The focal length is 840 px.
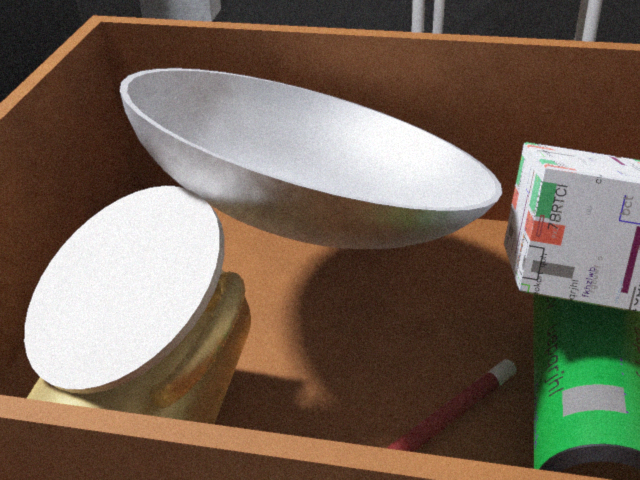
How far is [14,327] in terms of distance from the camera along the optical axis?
17.07 inches

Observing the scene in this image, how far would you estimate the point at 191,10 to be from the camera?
8.440 ft

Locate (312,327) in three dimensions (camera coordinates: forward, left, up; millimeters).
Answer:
(451, 4, -47)

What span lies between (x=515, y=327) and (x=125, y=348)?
222mm

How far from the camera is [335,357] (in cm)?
43.3

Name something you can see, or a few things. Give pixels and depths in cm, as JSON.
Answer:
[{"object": "bowl", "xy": [306, 155], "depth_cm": 45.8}]

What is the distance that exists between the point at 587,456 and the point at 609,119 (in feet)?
0.72

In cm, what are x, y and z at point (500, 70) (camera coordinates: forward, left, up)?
(46.6, -10.0, 9.4)

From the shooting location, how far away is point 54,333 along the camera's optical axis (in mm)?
335

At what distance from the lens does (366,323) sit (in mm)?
453

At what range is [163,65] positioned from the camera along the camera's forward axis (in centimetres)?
50.6

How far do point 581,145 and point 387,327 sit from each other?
6.13 inches

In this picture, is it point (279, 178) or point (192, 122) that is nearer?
point (279, 178)

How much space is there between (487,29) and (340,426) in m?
2.26

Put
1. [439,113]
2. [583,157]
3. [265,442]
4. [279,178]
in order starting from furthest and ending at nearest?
[439,113]
[583,157]
[279,178]
[265,442]

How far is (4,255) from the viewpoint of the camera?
0.42 m

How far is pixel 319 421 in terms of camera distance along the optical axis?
399 millimetres

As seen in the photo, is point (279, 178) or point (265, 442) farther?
point (279, 178)
